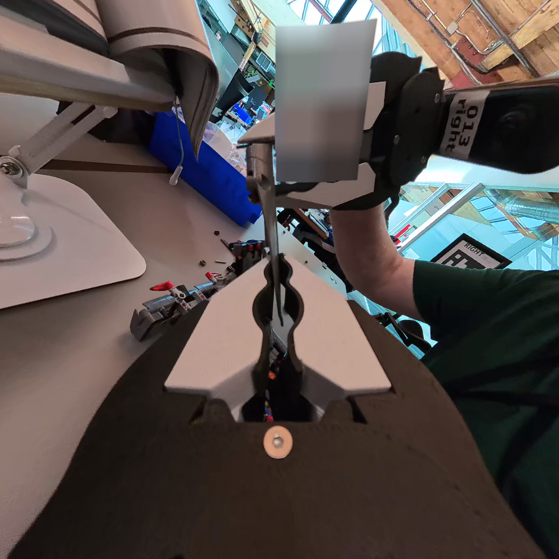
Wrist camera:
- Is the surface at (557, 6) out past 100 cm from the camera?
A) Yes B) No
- A
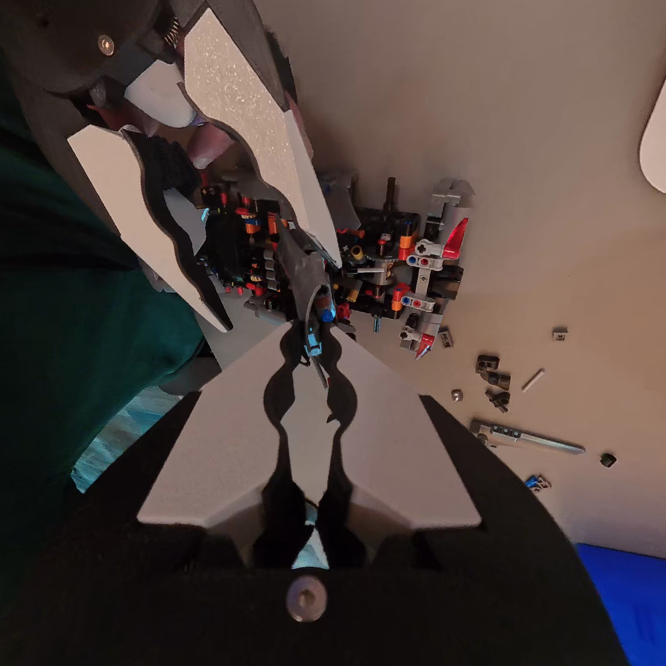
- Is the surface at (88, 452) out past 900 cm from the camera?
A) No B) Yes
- A
